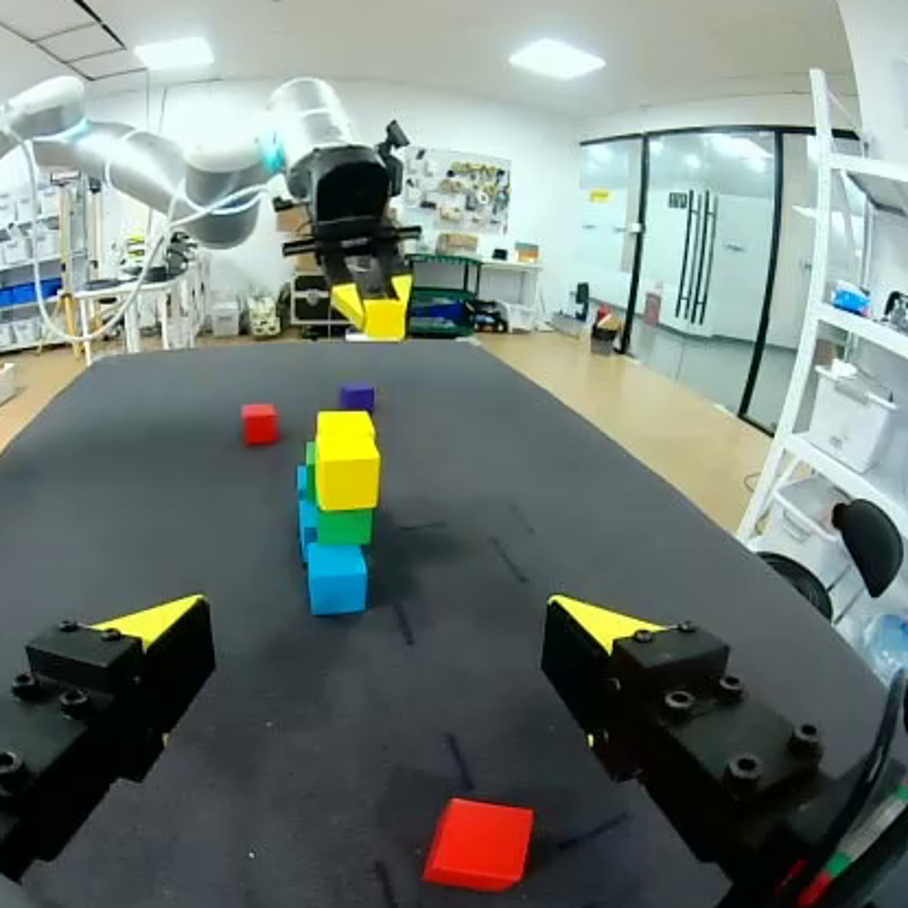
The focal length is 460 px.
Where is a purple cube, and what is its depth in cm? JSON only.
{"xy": [359, 397], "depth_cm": 49.8}
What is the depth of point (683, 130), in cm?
273.7
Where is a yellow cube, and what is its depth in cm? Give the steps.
Position in the image: (348, 458)
Endpoints: (316, 472), (379, 472)
Size in the image = 379 - 316 = 63 px
Real size ≈ 3.1 cm
Depth = focal length × real size / size in the image = 460 × 3.1 / 63 = 22.6 cm
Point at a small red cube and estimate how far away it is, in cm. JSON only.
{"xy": [261, 418], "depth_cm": 42.1}
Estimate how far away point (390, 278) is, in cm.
40.3
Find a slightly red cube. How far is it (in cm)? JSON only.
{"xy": [475, 828], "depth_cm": 11.3}
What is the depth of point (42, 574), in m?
0.235
